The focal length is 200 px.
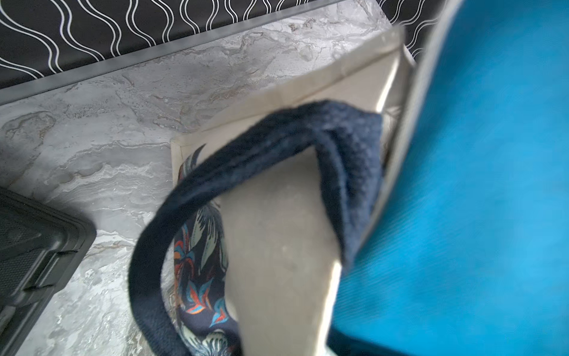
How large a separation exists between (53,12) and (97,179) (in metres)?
0.196

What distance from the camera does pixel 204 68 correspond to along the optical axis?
34.0 cm

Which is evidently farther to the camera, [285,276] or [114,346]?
[114,346]

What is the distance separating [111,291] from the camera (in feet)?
0.810

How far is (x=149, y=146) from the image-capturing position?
0.291 metres

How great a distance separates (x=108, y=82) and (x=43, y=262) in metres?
0.236

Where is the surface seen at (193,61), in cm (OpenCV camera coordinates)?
(-15.8, -18.9, 33.7)

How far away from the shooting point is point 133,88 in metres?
0.300

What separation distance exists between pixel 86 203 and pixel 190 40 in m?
0.294

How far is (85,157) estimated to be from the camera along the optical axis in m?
0.265

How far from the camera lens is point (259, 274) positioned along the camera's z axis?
0.066 metres

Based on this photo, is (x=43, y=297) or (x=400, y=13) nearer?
(x=43, y=297)

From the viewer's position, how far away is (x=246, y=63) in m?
0.366

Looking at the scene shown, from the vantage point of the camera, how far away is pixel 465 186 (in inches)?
2.47

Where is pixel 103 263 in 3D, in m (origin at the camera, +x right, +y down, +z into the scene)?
(-0.227, 0.101, 0.249)

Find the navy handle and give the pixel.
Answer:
(276, 144)

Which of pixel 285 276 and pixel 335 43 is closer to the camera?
pixel 285 276

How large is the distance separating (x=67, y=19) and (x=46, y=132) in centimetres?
14.1
